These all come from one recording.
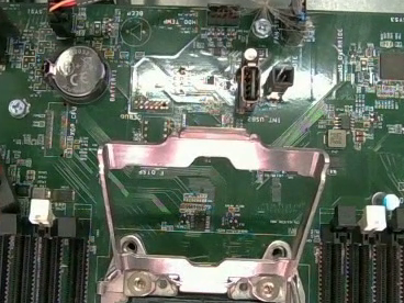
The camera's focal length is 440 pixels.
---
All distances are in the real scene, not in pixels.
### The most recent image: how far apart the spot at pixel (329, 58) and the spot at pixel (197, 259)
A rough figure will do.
My estimate is 9 cm.

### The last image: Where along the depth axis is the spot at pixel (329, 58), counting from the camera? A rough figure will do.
About 17 cm from the camera.

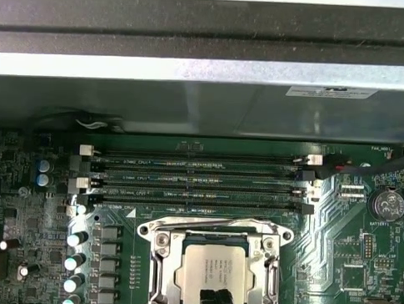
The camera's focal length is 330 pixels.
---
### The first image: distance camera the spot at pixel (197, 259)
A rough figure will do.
I'd estimate 16 cm.

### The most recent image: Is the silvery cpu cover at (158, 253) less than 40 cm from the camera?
yep

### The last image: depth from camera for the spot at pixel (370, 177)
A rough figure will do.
About 22 cm from the camera.

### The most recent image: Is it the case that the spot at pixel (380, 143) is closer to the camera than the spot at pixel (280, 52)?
nope

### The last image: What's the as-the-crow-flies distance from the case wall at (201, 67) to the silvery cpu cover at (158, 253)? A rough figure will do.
Roughly 16 cm in a straight line.

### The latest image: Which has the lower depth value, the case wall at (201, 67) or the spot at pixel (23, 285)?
The case wall at (201, 67) is nearer.

